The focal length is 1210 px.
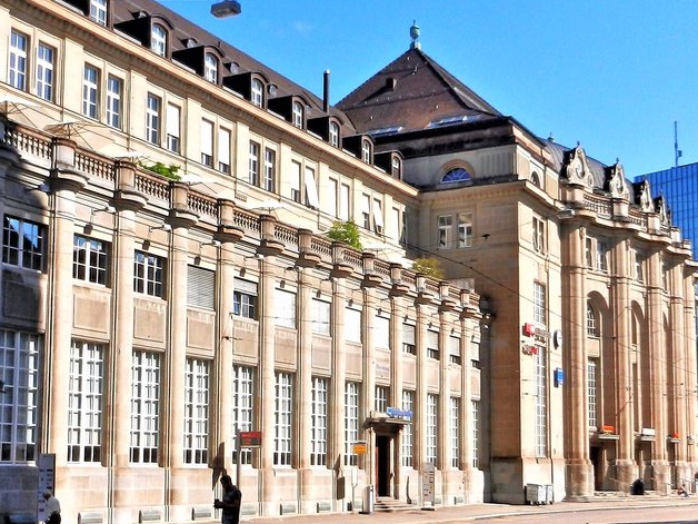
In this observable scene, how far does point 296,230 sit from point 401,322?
433 inches

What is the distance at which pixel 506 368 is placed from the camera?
2761 inches

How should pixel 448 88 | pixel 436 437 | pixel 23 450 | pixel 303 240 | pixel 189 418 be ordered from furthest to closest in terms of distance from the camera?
pixel 448 88, pixel 436 437, pixel 303 240, pixel 189 418, pixel 23 450

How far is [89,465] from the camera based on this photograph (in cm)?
3675

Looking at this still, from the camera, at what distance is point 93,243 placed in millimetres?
37707

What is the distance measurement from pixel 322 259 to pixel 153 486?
15.0 m

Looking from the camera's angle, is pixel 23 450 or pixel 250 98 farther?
pixel 250 98

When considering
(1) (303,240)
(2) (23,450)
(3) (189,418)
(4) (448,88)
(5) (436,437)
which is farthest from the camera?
(4) (448,88)

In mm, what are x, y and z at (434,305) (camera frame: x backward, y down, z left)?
(-62854, 2224, -4335)

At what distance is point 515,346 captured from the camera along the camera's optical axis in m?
70.5

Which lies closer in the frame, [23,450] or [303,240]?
[23,450]

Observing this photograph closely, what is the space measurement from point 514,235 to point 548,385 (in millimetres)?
9792

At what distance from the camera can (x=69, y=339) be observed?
3591cm

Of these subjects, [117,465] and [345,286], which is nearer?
[117,465]

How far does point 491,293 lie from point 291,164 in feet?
62.0

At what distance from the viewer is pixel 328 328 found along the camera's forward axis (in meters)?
52.6

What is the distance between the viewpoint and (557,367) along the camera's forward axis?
76347mm

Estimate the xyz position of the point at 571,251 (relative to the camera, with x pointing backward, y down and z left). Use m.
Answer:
(-80.83, -0.67, -14.52)

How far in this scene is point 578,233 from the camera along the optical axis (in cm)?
8116

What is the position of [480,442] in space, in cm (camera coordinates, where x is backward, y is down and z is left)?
(-6917, 1013, -735)

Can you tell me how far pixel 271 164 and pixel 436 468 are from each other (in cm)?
1801

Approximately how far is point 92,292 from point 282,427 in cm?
1394

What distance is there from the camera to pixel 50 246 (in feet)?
116
